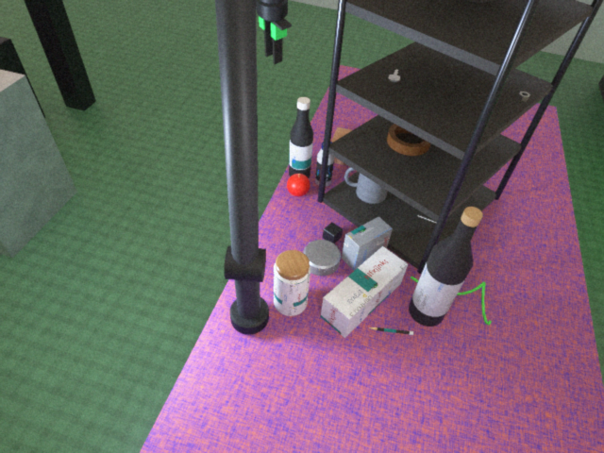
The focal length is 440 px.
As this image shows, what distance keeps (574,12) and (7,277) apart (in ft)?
6.31

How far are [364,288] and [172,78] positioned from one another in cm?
228.0

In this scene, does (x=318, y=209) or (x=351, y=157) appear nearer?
(x=351, y=157)

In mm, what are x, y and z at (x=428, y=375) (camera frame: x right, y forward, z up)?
(244, 843, -286)

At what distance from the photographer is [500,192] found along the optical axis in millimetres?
1170

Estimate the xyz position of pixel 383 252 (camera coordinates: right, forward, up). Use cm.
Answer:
(17.6, 94.7, -5.6)

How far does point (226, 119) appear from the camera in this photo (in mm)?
572

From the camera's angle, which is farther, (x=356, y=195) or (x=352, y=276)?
(x=356, y=195)

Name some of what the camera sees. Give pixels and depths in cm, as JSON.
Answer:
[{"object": "jar", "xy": [291, 282], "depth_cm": 82.4}, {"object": "box", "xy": [362, 291], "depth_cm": 87.7}, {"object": "cube", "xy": [332, 232], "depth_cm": 103.5}]

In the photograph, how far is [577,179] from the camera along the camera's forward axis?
2.23 meters

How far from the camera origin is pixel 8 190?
5.333 feet

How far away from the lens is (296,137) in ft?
3.61

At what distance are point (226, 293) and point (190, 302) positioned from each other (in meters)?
0.74

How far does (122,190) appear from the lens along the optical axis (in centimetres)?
201.5

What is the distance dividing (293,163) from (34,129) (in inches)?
44.57

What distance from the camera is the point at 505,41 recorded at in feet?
2.31

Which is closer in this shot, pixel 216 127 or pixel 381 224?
pixel 381 224

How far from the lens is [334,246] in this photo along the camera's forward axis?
3.292ft
